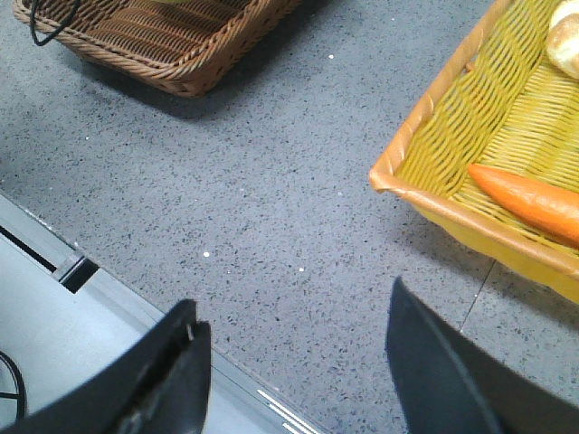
| distance, fingertips to the yellow basket at [426, 181] (m) | 0.202 |
